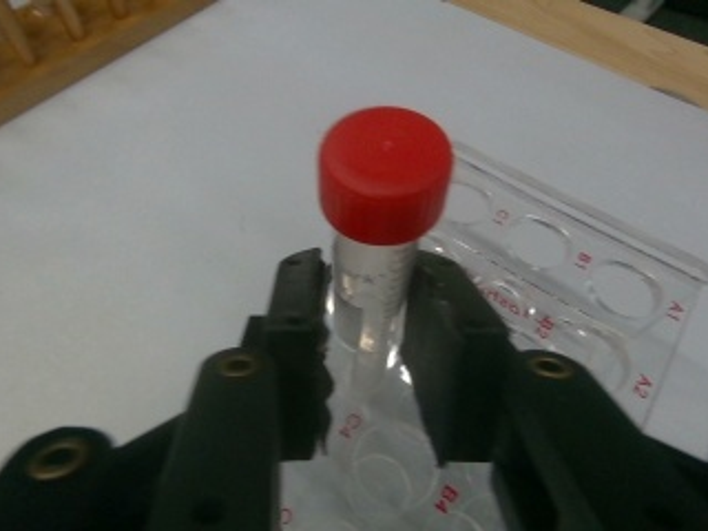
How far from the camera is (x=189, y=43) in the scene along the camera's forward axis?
0.948 feet

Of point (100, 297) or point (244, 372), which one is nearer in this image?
point (244, 372)

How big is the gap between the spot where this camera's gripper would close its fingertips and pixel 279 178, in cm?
13.7

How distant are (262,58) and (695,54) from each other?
286mm

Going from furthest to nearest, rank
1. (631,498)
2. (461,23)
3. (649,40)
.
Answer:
(649,40) > (461,23) > (631,498)

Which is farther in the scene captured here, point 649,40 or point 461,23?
point 649,40

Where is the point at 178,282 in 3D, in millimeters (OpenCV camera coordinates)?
(-76, 7, 201)

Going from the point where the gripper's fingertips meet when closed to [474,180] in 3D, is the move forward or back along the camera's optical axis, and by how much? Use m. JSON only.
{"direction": "forward", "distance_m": 0.032}

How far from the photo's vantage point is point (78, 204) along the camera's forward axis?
22.1 cm

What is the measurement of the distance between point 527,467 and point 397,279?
0.112ft

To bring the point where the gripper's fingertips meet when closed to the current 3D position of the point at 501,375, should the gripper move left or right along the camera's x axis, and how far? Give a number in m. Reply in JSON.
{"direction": "right", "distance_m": 0.022}

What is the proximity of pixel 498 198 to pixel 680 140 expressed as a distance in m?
0.179

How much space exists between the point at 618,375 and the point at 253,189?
0.561 feet

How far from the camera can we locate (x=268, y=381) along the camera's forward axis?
0.217ft

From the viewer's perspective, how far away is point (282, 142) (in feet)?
0.813

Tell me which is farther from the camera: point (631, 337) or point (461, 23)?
point (461, 23)

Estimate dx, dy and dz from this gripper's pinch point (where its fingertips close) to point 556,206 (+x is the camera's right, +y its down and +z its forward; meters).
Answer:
(0.056, -0.023, 0.026)

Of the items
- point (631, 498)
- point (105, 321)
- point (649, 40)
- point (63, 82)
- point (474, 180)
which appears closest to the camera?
point (631, 498)

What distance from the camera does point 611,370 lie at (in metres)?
0.117

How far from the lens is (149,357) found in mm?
183

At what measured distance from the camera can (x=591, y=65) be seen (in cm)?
29.1

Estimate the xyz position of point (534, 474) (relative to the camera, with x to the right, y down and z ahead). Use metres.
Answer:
(0.023, 0.027, 0.064)

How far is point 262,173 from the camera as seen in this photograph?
0.236m

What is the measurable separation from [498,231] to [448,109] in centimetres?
14.9

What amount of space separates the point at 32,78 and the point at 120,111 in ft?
0.158

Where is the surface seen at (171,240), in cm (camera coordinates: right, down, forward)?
(-8.3, -1.2, 21.2)

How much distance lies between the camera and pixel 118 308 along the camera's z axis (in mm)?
193
